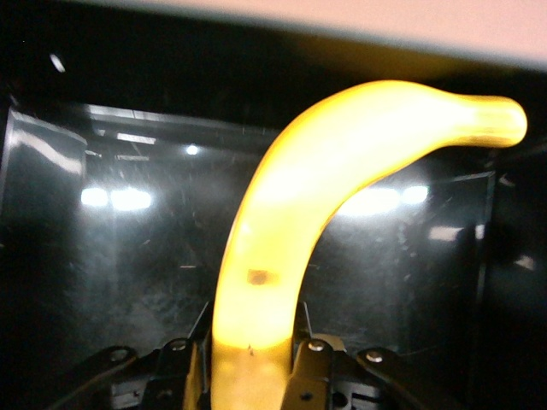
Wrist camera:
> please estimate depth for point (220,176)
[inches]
7.9 in
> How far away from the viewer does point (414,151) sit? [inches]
4.7 in
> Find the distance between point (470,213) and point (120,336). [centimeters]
22.8 cm
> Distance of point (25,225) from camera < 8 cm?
no
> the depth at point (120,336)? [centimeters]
19.5 cm
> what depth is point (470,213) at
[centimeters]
20.8 cm
